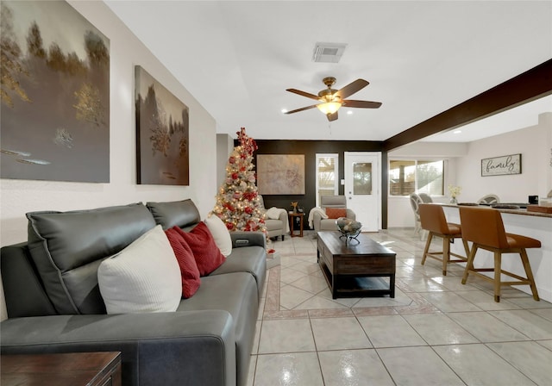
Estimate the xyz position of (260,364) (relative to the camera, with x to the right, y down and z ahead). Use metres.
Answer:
(-0.11, 1.14, 1.55)

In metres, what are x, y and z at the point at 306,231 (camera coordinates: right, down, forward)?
(0.80, 1.00, 6.13)

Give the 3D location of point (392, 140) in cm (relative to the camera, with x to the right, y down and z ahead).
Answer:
(286, -131, 577)

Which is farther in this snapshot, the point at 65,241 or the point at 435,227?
the point at 435,227

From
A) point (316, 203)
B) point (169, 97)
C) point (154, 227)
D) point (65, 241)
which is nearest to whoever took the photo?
point (65, 241)

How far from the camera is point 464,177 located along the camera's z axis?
6449 millimetres

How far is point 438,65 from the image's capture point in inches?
104

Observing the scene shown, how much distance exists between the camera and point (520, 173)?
200 inches

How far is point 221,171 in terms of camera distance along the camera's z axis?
5.49 m

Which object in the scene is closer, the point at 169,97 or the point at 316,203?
the point at 169,97

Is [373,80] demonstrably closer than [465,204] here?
Yes

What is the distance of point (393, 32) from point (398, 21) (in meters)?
0.13

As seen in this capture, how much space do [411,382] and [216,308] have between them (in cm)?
125

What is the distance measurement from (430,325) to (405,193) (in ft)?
17.8

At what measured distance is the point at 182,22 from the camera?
1892mm

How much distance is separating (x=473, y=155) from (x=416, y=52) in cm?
541

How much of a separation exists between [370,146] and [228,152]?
3.71 meters

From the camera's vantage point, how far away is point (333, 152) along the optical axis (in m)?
6.26

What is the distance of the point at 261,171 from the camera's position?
6098 millimetres

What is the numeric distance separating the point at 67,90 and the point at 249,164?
8.20ft

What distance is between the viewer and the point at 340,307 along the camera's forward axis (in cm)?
229

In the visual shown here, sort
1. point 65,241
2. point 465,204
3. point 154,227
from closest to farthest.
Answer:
point 65,241
point 154,227
point 465,204

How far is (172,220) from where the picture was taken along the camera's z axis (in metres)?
2.07
